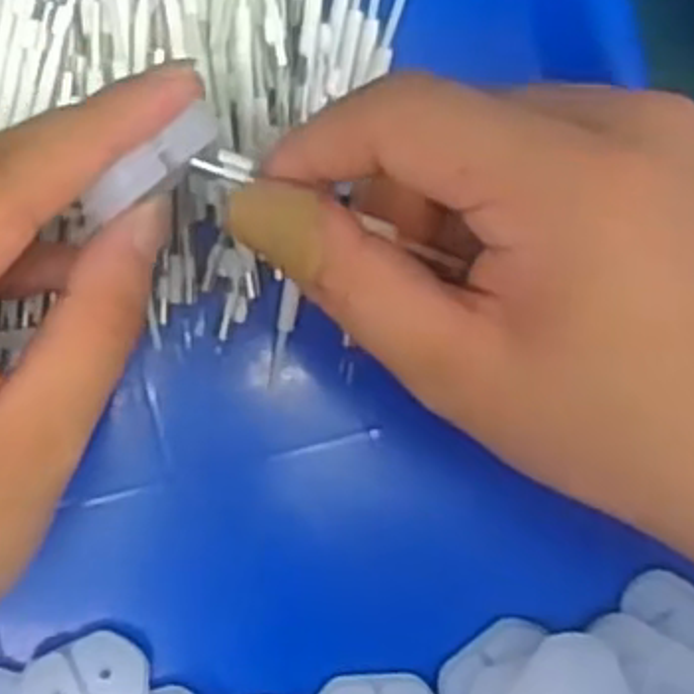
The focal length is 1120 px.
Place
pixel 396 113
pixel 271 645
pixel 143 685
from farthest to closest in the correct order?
pixel 271 645 → pixel 143 685 → pixel 396 113

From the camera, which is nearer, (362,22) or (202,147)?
(202,147)

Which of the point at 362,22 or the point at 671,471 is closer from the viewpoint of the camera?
the point at 671,471

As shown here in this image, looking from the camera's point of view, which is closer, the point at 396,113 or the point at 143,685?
the point at 396,113

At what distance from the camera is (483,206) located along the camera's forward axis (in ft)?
0.76

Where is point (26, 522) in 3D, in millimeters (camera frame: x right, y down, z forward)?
(-72, 39, 246)

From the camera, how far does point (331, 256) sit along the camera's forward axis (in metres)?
0.24

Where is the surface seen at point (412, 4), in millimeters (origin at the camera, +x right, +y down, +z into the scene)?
(19, -102, 336)

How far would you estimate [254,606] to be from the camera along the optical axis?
14.04 inches

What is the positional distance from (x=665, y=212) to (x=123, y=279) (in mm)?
113

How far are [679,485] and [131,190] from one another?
0.446 ft

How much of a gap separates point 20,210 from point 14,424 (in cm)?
4.7

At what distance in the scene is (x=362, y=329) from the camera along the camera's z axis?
25.1 cm

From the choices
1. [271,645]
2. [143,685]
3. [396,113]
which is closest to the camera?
[396,113]

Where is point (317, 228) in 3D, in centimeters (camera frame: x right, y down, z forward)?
(-0.7, -2.6, 24.4)

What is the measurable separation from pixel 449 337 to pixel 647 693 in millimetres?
142

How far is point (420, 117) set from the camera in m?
0.23

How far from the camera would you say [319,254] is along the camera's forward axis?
9.66 inches

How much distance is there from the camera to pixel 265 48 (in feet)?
1.04

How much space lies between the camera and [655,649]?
33.1cm

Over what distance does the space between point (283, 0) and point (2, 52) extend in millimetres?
81

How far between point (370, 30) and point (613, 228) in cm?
13.3

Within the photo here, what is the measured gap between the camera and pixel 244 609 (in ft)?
1.17
